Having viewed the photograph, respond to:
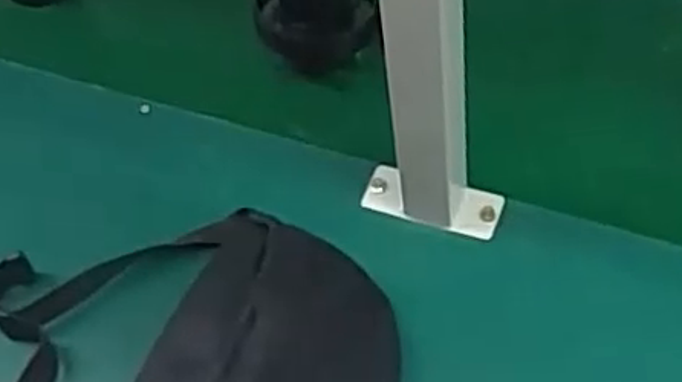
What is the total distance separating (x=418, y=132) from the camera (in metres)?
0.618

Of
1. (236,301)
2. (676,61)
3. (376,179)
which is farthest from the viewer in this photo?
(676,61)

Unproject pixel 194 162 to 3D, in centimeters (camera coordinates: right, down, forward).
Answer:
(-11.0, -2.2, 77.9)

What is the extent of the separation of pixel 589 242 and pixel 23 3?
54.5cm

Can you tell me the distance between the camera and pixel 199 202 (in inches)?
29.90

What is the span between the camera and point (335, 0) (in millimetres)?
760

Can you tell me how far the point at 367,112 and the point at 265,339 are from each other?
0.302m

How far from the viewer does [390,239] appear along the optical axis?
718mm

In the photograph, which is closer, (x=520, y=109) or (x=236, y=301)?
(x=236, y=301)

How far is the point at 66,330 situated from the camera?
0.693 m

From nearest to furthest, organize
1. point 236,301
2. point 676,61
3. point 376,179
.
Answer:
point 236,301
point 376,179
point 676,61

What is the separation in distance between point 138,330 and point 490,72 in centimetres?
38.3

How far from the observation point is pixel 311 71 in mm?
814

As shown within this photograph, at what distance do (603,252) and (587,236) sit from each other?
20mm

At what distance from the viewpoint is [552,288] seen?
668 mm

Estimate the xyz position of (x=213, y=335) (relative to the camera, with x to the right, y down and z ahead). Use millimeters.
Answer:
(-72, 82, 579)

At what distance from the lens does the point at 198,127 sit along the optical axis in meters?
0.798

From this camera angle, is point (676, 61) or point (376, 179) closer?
point (376, 179)

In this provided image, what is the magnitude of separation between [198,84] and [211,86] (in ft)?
0.038

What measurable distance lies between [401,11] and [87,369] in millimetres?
330

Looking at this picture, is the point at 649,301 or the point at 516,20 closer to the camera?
the point at 649,301

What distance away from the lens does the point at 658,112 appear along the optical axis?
85.7 cm

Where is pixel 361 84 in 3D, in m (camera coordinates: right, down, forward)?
(0.018, -0.088, 0.828)
